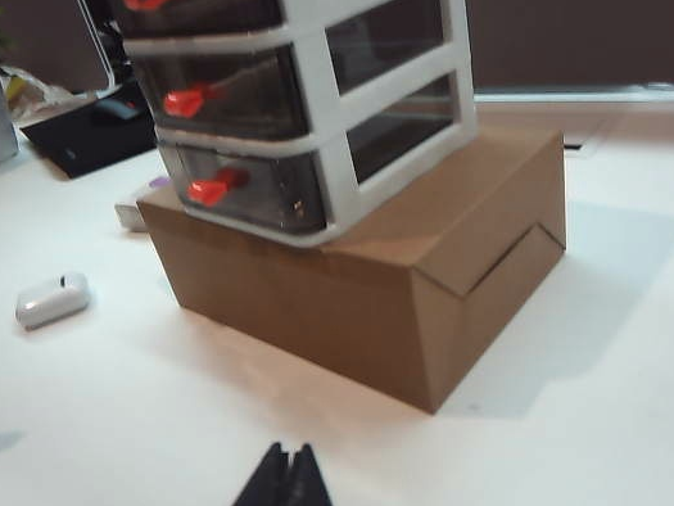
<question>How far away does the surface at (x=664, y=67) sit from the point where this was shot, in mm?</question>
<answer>582</answer>
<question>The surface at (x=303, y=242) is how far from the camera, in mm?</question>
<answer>306</answer>
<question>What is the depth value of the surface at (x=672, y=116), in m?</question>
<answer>0.572</answer>
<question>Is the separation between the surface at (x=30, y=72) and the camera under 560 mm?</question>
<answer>nope</answer>
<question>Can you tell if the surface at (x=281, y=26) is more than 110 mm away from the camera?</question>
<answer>yep</answer>
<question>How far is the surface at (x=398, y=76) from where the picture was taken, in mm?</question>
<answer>320</answer>
